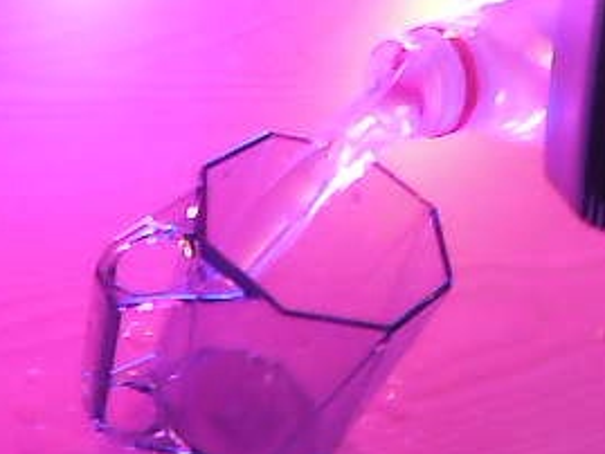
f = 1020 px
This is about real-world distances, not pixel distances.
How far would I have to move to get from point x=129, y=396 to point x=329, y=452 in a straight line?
Around 0.070 m
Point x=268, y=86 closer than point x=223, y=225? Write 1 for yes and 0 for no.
0
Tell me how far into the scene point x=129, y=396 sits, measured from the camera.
Around 0.350 m
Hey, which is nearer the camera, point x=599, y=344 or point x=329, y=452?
Point x=329, y=452
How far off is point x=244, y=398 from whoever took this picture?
Around 0.312 m
